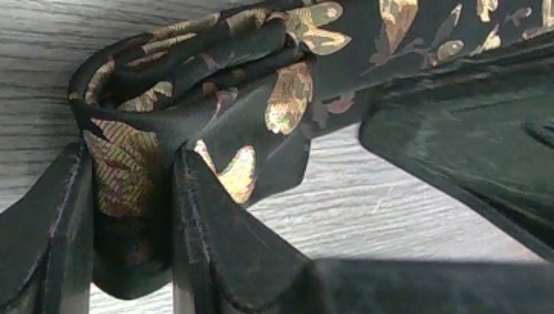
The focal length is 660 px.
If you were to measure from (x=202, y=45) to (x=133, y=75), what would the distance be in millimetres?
25

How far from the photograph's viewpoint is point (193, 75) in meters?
0.148

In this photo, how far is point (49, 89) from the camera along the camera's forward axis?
147 mm

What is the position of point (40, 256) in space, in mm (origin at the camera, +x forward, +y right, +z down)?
(79, -29, 12)

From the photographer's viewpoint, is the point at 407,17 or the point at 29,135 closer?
the point at 29,135

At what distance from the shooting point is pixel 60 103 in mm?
151

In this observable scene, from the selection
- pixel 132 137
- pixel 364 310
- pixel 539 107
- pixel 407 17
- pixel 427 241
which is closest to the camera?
pixel 364 310

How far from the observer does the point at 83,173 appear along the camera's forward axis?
0.116 meters

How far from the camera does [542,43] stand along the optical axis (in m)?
0.160

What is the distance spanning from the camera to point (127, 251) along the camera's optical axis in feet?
0.449

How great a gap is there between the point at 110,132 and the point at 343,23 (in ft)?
0.333

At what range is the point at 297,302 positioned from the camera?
3.8 centimetres

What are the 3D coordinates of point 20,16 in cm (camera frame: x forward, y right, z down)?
(13.3, -5.5, -3.0)

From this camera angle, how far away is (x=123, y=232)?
13.5cm

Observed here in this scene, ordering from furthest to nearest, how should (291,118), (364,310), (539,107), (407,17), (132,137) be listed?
(407,17)
(291,118)
(539,107)
(132,137)
(364,310)

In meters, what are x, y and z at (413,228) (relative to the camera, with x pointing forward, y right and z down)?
(0.332, 0.061, 0.032)

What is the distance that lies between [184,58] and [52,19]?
0.032 metres

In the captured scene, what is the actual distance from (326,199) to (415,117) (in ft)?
0.365

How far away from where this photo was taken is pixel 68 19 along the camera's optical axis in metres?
0.143

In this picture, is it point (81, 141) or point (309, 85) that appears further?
point (309, 85)

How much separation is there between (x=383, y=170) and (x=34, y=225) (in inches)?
8.36

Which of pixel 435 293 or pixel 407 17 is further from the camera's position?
pixel 407 17

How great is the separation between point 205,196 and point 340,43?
110 mm
